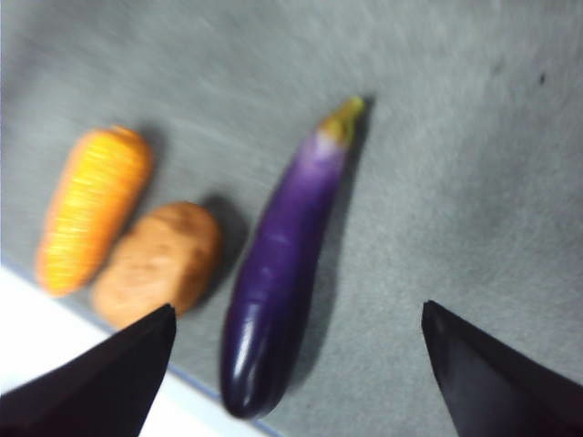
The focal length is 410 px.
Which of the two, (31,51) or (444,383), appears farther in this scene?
(31,51)

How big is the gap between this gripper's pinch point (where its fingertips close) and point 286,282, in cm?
10.4

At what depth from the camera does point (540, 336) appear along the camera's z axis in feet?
0.704

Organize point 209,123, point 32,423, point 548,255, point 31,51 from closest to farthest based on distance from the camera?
1. point 32,423
2. point 548,255
3. point 209,123
4. point 31,51

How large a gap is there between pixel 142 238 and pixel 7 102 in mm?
266

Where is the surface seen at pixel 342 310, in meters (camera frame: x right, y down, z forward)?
(0.027, 0.058, 0.255)

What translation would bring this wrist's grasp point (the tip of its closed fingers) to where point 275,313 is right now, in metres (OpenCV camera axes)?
(-0.014, 0.023, 0.100)

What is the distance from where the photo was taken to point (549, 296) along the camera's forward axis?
0.705 feet

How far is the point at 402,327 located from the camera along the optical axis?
0.787 ft

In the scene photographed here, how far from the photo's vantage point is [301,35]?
28.5cm

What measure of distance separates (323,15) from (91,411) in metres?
0.271

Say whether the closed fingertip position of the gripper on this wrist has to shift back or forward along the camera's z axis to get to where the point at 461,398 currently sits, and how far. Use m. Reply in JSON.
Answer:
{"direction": "back", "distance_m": 0.025}

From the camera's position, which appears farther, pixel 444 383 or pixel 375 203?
pixel 375 203

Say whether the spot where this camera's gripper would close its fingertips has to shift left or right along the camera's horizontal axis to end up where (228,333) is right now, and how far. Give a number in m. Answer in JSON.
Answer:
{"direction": "left", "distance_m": 0.040}

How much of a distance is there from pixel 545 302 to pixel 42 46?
458 millimetres

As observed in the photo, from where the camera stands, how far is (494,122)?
0.233m

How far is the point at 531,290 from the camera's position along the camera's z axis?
0.716ft

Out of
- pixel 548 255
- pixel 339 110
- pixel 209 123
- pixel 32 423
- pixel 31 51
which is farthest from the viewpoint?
pixel 31 51

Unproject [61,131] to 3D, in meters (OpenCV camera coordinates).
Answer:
(-0.209, -0.076, 0.364)

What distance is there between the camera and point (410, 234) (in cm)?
24.4

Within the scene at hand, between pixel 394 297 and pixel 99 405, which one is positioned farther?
pixel 394 297

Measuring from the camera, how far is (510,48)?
0.234 metres

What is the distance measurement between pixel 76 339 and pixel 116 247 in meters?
0.084

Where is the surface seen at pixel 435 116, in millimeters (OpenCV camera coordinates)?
(82, -60, 246)

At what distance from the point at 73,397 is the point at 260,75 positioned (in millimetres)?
257

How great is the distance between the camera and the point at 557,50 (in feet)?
0.738

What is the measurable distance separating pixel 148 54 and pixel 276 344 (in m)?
0.256
